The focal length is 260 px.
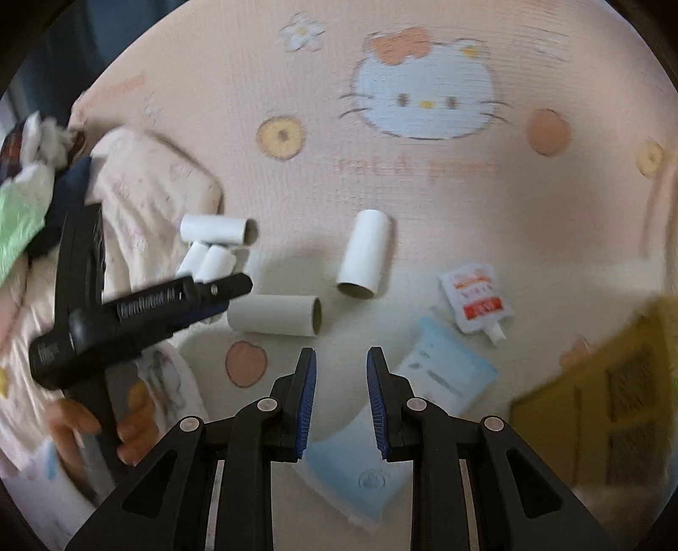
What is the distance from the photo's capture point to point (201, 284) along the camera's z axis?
0.164 meters

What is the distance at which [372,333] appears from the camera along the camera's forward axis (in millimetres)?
262

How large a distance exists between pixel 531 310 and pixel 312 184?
30.7 centimetres

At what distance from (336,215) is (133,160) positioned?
35.1 centimetres

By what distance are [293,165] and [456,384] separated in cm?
30.8

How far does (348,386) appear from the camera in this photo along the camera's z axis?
236 mm

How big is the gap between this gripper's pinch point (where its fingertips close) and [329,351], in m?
0.134

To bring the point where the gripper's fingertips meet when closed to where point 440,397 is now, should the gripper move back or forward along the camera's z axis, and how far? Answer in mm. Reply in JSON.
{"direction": "forward", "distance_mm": 53}

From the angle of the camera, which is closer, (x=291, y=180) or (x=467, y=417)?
(x=467, y=417)

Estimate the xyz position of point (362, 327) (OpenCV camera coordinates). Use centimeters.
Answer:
(2.4, 4.2, 26.7)

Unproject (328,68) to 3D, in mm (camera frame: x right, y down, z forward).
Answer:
(-12, -250, 221)

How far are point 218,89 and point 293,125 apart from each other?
132mm

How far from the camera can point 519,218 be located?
0.875ft

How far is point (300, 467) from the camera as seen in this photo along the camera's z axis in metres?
0.182

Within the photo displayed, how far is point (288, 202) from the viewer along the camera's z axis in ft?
1.093

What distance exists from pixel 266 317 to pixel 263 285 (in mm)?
66

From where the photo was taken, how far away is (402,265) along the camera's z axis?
11.76 inches

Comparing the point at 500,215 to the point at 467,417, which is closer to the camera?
the point at 467,417

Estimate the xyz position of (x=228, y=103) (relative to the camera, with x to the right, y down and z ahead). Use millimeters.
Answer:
(-151, -249, 267)

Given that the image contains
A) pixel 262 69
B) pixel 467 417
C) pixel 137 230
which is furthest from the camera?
pixel 137 230

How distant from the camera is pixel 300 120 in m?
0.270

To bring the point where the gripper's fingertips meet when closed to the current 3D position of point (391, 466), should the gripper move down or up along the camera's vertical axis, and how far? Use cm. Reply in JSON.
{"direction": "down", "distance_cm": 9.9}

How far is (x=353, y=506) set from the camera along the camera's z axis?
0.495ft

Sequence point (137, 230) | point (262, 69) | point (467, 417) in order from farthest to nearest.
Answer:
1. point (137, 230)
2. point (262, 69)
3. point (467, 417)

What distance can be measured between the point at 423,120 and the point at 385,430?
306mm

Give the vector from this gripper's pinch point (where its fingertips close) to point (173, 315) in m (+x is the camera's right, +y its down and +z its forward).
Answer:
(-0.102, -0.019, 0.006)

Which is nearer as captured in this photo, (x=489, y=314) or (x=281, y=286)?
(x=489, y=314)
